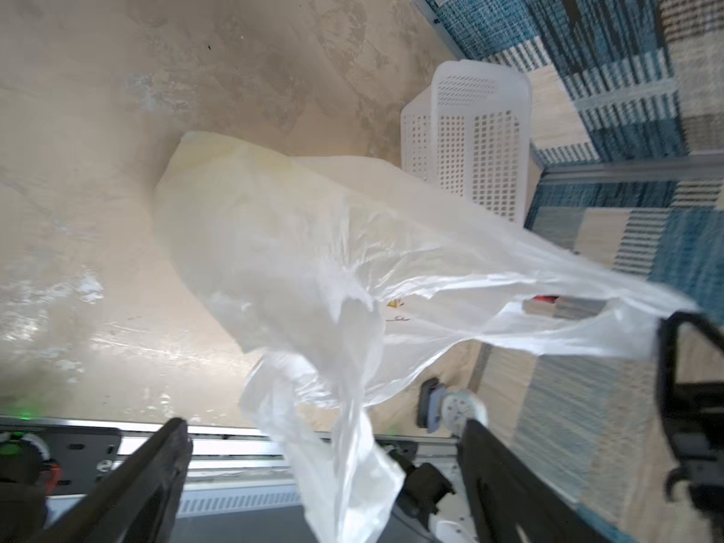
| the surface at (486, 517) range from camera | 88 millimeters. |
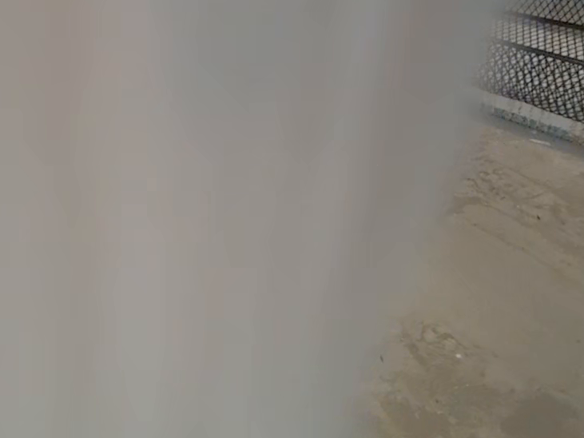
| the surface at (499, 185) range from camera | 534 millimeters. |
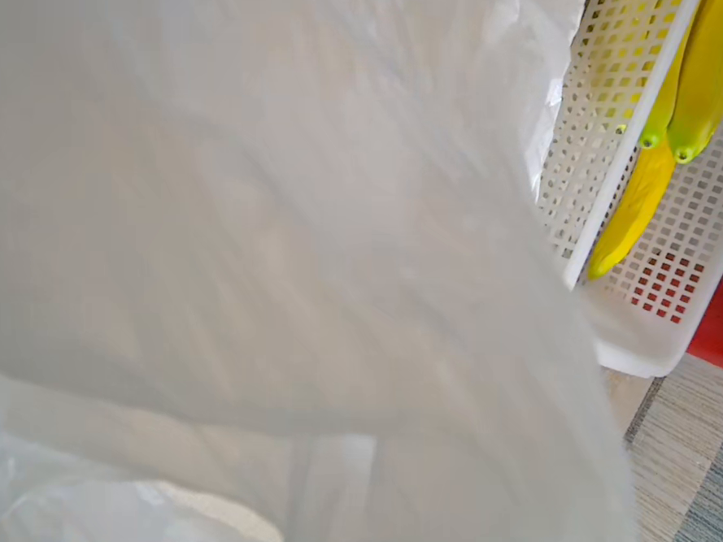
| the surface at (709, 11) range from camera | 375 millimeters. |
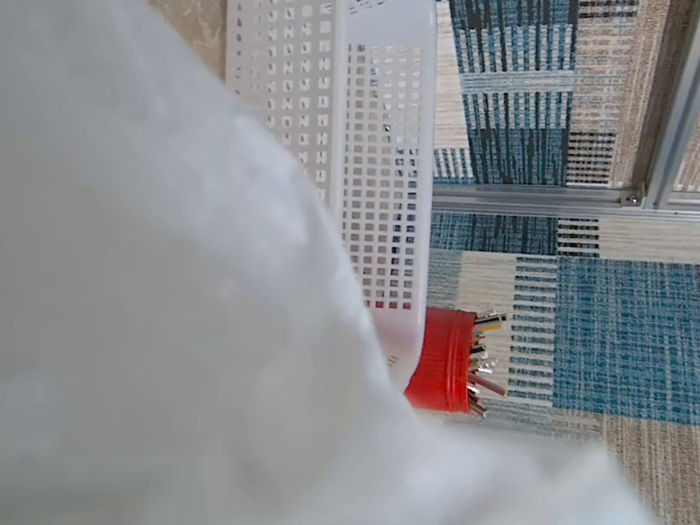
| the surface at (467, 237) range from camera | 922 millimeters. |
